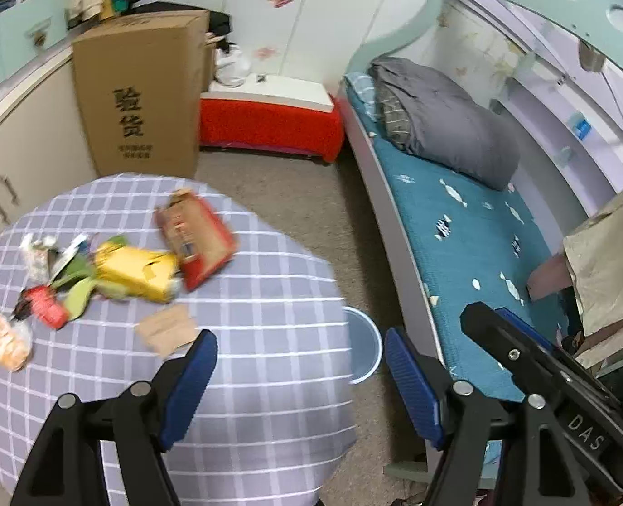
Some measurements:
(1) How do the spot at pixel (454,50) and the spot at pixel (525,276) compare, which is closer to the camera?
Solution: the spot at pixel (525,276)
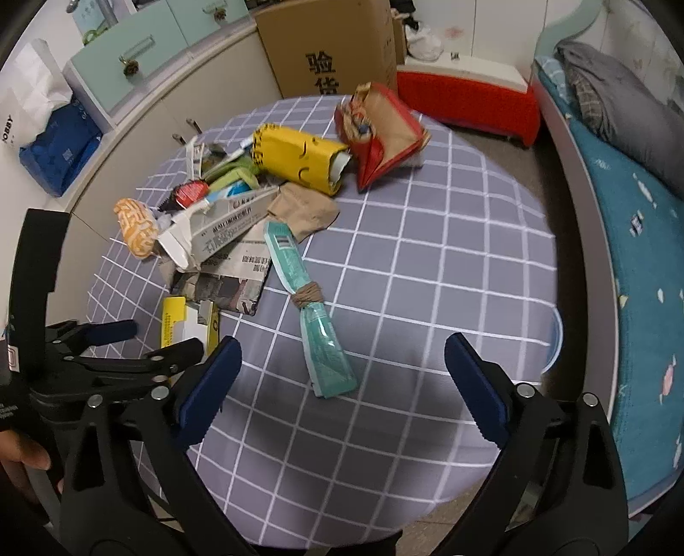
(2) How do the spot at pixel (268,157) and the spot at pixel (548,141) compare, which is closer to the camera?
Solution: the spot at pixel (268,157)
